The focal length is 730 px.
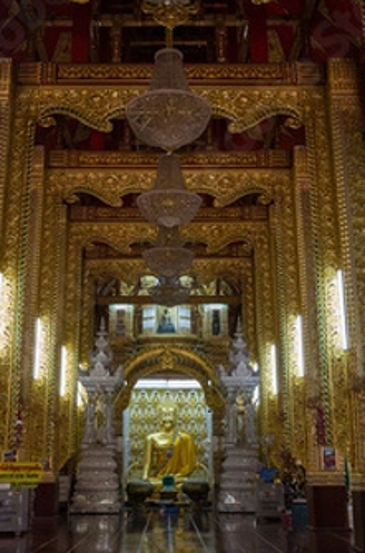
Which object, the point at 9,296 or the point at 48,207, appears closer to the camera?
the point at 9,296

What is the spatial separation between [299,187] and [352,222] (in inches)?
181

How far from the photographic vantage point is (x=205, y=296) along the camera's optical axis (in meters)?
23.8

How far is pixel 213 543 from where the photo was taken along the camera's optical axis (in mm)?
11213

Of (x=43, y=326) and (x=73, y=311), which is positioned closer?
(x=43, y=326)

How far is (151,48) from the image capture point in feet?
50.5

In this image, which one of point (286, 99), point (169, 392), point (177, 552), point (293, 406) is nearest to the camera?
point (177, 552)

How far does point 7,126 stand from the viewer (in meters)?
11.3

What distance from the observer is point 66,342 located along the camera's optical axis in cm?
1896

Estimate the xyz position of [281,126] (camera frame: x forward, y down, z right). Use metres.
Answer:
(15.10, -3.13, 2.06)

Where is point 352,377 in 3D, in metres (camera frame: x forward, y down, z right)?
(10.26, 1.39, 2.35)

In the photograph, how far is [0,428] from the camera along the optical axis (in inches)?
412

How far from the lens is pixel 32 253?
14843 mm

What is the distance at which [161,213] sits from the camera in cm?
1179

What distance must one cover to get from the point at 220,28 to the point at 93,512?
11.9m

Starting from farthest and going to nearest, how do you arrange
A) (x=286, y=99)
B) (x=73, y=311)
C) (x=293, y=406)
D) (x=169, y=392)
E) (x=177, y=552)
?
(x=169, y=392)
(x=73, y=311)
(x=293, y=406)
(x=286, y=99)
(x=177, y=552)

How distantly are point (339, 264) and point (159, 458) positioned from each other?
49.0 ft

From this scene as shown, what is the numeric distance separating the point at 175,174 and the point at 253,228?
8.19 meters

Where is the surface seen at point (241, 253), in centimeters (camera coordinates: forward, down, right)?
(2204, -70, 179)

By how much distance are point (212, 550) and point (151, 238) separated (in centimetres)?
1005

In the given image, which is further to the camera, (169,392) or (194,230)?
(169,392)

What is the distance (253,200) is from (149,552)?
11850 mm

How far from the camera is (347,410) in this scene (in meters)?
11.1
